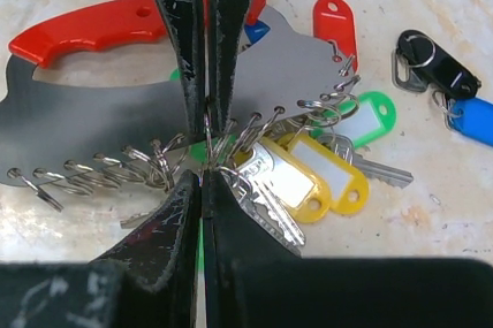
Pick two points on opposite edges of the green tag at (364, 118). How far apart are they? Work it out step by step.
Actual size ≈ 1.9 cm
Opposite edges: (357, 104), (376, 139)
Size in pixels = √((376 - 357)² + (139 - 104)²) = 40 px
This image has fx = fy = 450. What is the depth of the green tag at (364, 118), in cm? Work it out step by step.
Depth = focal length · actual size / size in pixels = 450 · 1.9 / 40 = 21.4 cm
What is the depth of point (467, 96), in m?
0.231
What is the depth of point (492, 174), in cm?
22.8
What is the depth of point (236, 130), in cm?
17.0
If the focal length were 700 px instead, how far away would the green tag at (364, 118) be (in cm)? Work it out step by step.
Depth = focal length · actual size / size in pixels = 700 · 1.9 / 40 = 33.2 cm
